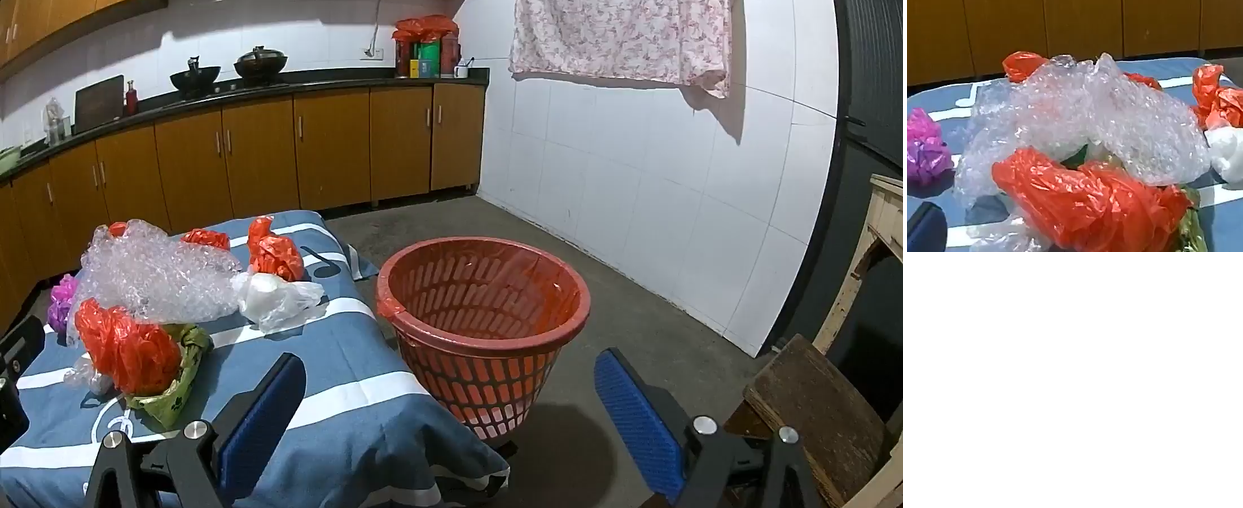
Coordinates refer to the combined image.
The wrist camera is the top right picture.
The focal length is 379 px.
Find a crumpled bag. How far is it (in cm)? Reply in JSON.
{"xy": [1102, 205], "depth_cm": 24.8}
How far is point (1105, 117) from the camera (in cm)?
29.6
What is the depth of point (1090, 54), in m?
1.893
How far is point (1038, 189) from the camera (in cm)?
26.4
